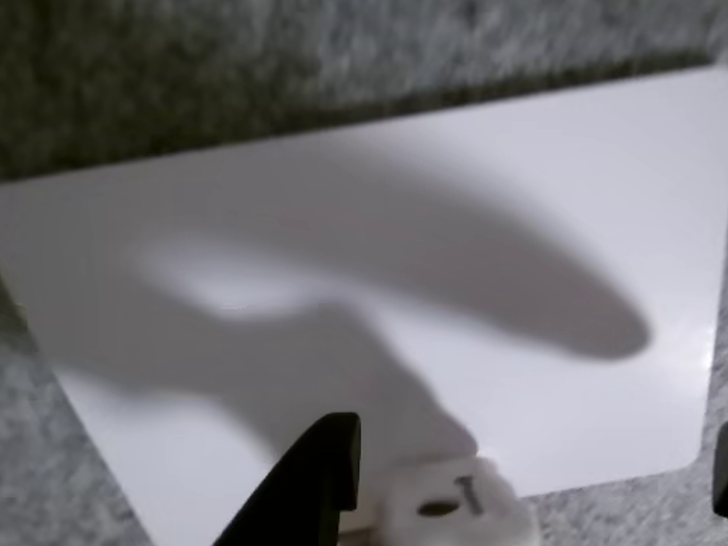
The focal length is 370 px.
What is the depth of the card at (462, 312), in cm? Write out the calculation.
Real size ≈ 18.5 cm
Edge pixels: (57, 380), (720, 269)
Size in the image = sqrt((720 - 57)^2 + (380 - 269)^2) = 672 px
Distance from the camera = focal length * real size / size in the image = 370 * 18.5 / 672 = 10.2 cm
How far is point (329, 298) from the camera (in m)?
0.099
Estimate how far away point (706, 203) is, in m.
0.092
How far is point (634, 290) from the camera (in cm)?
10.1
